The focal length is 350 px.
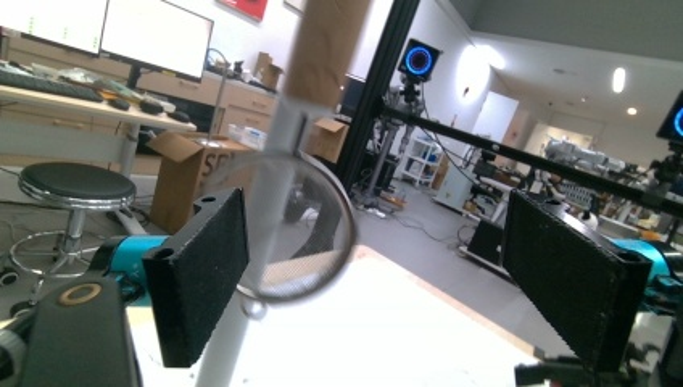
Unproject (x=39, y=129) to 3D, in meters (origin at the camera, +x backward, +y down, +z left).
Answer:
(-1.531, -0.280, 1.335)

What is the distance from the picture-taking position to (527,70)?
17.708 feet

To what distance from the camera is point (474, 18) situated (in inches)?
224.64

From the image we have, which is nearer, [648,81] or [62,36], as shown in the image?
[62,36]

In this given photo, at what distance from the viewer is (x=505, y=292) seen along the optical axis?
2.77m

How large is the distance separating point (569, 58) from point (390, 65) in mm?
4985

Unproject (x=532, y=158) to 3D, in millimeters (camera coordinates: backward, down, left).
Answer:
(-1159, -114, -634)

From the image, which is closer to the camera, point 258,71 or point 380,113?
point 380,113

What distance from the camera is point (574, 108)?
514.9 cm

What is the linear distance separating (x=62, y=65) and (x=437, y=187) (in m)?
5.11

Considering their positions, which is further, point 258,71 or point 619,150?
point 619,150

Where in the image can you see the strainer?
[295, 234]

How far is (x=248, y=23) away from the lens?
10.294ft

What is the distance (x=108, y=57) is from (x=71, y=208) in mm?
824

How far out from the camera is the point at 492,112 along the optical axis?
5.39m

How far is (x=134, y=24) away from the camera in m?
1.54

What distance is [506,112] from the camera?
5272 mm

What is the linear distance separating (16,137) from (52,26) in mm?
520
